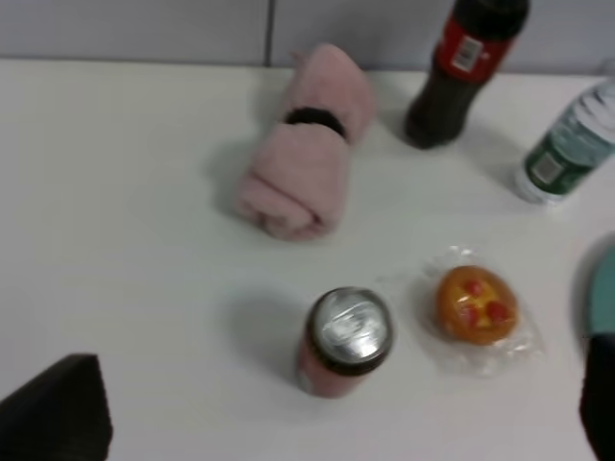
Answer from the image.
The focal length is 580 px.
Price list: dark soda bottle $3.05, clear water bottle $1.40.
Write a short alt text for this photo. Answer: A can, two bottles, a rolled pink cloth and a small wrapped item sit on a white table.
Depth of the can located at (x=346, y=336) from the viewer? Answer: approximately 0.39 m
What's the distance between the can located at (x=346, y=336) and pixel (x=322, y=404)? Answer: approximately 0.11 m
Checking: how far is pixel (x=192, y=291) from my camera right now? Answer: approximately 0.50 m
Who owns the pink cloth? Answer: I can't tell from the photo who owns the pink cloth.
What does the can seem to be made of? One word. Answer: Metal
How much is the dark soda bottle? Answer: The dark soda bottle costs $3.05.
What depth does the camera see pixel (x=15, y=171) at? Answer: approximately 0.53 m
